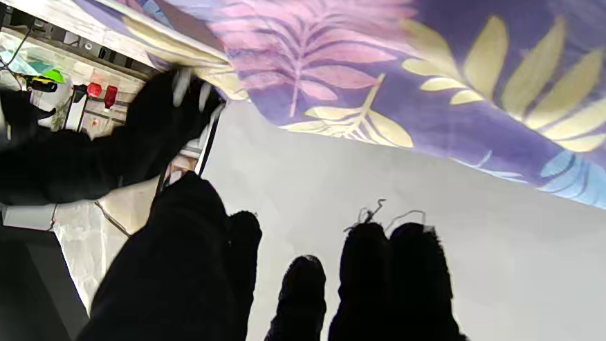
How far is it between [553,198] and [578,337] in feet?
0.494

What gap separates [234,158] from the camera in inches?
33.70

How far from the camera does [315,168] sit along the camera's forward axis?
0.723 meters

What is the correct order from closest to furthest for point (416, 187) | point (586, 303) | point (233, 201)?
point (586, 303), point (416, 187), point (233, 201)

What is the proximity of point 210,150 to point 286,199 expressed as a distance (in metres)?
0.277

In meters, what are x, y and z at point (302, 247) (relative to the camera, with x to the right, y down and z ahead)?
(-0.003, 0.141, 0.682)

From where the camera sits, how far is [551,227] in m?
0.458

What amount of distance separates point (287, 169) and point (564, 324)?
487mm

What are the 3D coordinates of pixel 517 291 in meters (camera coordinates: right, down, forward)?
(0.247, 0.142, 0.460)

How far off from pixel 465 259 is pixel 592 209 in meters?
0.141

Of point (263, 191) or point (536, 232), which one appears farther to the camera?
point (263, 191)

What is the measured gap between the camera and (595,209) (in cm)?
43.6

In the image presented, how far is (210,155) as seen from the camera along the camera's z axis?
90.5 centimetres

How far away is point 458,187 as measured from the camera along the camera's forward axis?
1.775 ft

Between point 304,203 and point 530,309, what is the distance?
38.2cm

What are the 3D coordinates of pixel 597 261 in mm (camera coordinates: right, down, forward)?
(307, 97, 424)

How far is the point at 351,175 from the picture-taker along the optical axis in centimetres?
66.8

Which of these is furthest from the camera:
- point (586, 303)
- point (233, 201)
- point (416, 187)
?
point (233, 201)

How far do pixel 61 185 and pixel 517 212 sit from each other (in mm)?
489

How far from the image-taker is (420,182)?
0.582 metres

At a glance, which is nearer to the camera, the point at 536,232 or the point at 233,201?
the point at 536,232

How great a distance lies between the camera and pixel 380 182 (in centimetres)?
62.7
